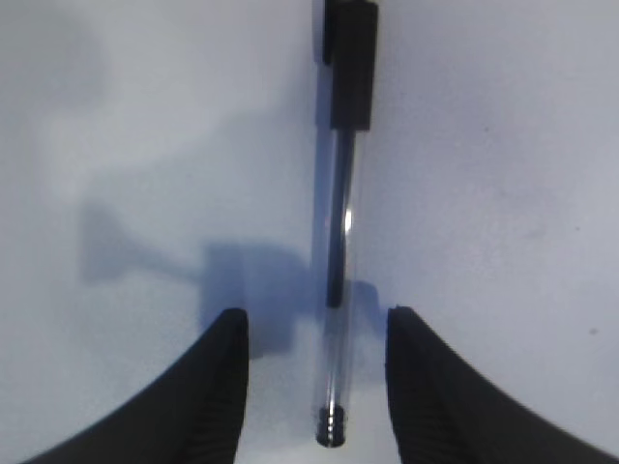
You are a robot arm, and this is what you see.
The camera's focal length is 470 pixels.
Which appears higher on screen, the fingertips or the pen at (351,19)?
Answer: the pen at (351,19)
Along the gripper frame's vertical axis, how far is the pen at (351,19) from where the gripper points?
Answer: up 0.076 m
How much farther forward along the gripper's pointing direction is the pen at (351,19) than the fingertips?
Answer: 0.024 m
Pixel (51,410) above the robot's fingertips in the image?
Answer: no
